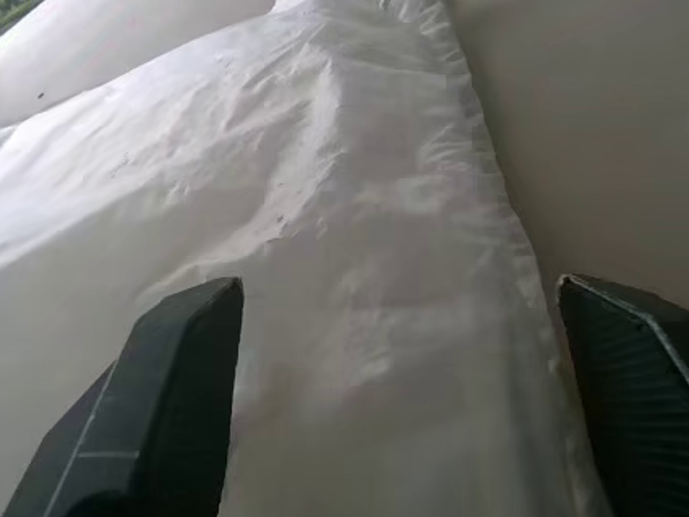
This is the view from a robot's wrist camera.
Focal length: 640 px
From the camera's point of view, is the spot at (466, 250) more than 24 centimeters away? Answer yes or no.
no
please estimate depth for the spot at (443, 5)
Roughly 17.4 centimeters.
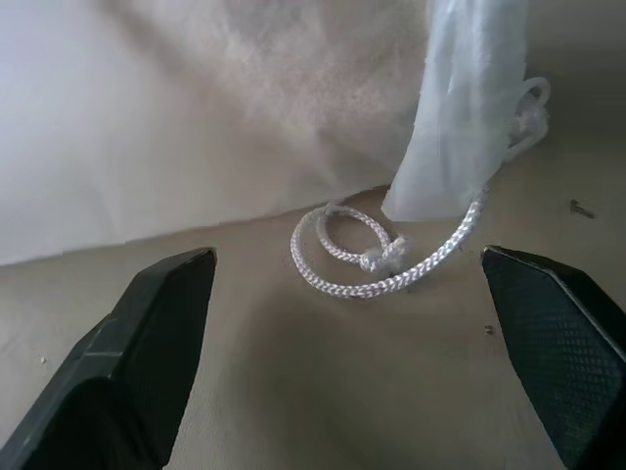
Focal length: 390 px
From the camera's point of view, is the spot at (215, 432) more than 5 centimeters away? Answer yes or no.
yes
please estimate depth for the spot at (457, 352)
Roughly 9.7 centimeters.
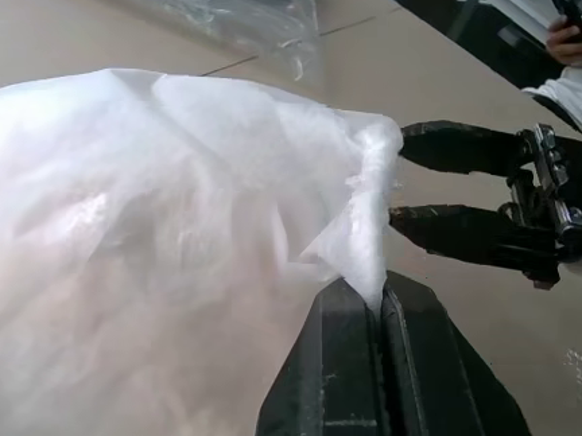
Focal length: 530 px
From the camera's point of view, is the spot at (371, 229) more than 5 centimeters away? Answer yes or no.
yes
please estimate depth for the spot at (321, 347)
Roughly 6.8 centimeters.
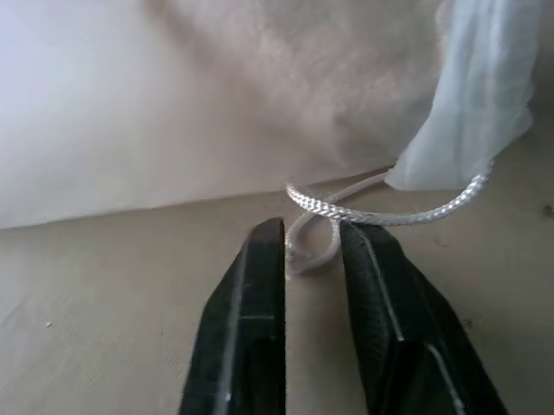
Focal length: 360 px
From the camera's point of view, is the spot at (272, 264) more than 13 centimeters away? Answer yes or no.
no
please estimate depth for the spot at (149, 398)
Roughly 9.2 centimeters.
